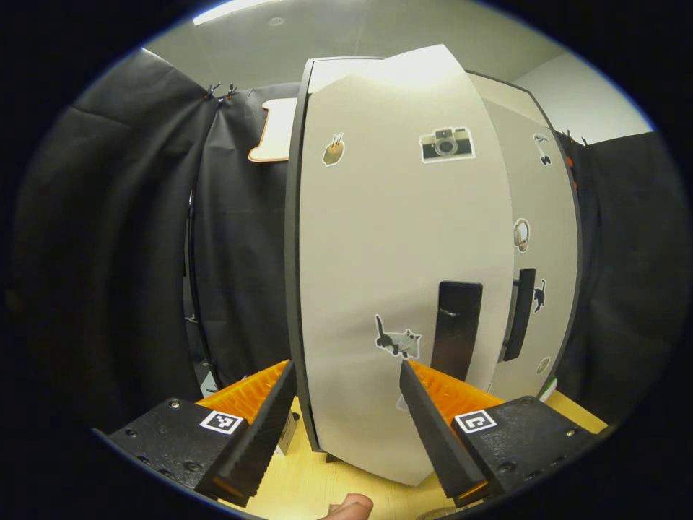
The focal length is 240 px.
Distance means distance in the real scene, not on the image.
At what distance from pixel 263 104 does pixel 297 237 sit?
27.47 inches

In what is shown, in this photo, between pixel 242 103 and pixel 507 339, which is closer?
pixel 507 339

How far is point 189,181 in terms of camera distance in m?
0.566

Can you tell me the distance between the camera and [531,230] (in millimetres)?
222

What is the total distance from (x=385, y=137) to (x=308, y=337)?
11.55 inches

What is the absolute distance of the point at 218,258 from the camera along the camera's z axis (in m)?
0.635

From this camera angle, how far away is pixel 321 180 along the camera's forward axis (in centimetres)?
26.9

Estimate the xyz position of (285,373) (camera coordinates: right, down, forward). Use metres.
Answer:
(-0.038, 0.079, 0.122)

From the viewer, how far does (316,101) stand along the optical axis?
0.903ft

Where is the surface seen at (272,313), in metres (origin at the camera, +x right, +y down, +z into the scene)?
(-0.230, 0.189, 0.673)

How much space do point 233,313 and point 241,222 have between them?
1.068ft

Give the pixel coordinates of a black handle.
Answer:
(456, 328)

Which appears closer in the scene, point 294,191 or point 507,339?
point 507,339

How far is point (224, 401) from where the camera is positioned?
0.265 ft

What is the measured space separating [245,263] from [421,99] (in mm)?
646

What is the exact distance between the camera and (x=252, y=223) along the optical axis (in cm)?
65.1

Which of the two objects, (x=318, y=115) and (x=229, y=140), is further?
(x=229, y=140)

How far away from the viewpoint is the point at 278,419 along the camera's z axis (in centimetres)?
8.7
